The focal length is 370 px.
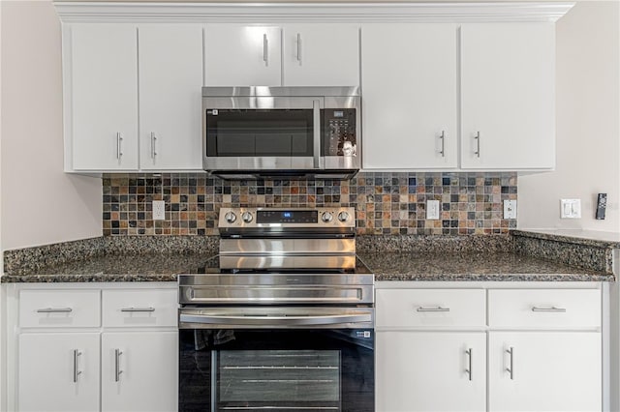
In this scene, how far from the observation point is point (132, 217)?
7.15 ft

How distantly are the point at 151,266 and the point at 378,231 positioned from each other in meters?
1.25

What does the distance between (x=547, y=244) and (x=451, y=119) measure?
0.81 meters

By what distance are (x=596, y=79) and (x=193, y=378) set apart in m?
2.66

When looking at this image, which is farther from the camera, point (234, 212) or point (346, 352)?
point (234, 212)

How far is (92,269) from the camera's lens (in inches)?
66.1

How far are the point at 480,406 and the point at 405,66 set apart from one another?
1611 millimetres

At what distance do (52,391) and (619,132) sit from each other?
318 centimetres

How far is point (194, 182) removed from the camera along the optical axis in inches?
85.5

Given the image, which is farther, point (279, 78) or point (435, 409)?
point (279, 78)

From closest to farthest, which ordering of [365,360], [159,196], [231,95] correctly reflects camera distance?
1. [365,360]
2. [231,95]
3. [159,196]

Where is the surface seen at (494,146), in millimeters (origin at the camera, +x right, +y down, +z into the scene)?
(934, -302, 1848)

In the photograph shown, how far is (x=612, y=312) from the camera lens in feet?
5.00

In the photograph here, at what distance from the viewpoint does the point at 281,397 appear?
1.52 metres

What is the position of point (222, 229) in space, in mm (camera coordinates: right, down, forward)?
(-471, 128, 1962)

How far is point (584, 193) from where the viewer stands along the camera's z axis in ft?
7.04

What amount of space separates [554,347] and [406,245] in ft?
2.80

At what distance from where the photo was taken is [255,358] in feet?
4.94

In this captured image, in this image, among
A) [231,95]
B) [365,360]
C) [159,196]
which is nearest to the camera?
[365,360]

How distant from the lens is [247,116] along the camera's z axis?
1771 mm

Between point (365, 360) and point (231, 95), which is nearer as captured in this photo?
point (365, 360)

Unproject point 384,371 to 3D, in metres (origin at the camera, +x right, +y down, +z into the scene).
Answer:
(0.32, 0.71, 1.56)

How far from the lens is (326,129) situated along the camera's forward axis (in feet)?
5.81
